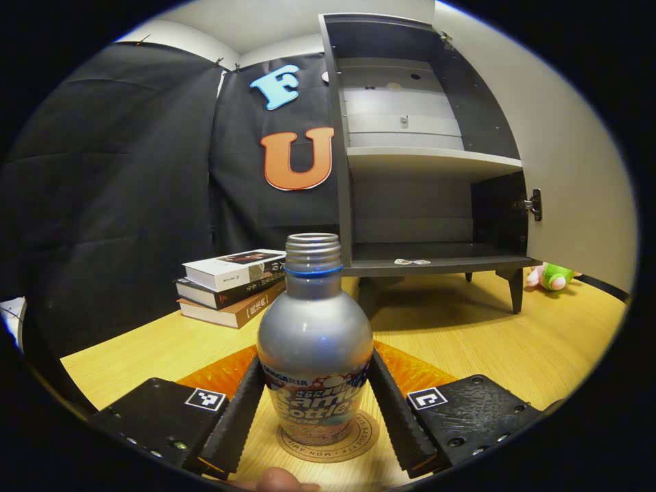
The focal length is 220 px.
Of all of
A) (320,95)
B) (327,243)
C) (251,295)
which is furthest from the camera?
(320,95)

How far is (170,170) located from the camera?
0.62 m

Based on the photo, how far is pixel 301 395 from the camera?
8.8cm

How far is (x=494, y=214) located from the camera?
0.40 m

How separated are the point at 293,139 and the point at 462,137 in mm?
609

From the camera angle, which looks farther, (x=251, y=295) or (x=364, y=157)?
(x=251, y=295)

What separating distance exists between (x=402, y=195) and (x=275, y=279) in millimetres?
397

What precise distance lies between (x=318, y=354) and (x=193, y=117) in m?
1.06

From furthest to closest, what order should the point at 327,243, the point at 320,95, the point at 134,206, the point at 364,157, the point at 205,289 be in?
the point at 320,95 → the point at 134,206 → the point at 205,289 → the point at 364,157 → the point at 327,243

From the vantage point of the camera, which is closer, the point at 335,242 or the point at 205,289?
the point at 335,242

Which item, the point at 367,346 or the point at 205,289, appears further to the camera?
the point at 205,289

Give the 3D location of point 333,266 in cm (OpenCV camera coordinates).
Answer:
(0.2, 1.1, 10.2)

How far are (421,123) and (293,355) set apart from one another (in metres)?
0.69

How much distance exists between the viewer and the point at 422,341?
296mm

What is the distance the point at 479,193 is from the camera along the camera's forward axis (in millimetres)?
451

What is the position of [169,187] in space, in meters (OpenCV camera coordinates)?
(-0.589, -0.251, 0.631)

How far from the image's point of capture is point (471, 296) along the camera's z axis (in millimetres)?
430

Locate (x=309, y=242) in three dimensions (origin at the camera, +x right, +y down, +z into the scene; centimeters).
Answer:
(-0.8, -0.2, 9.9)

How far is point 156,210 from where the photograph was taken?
598mm

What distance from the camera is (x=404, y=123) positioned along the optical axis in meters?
0.52

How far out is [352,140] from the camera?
21.60 inches

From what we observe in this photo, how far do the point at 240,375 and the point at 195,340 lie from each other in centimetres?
29.2

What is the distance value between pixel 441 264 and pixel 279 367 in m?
0.29
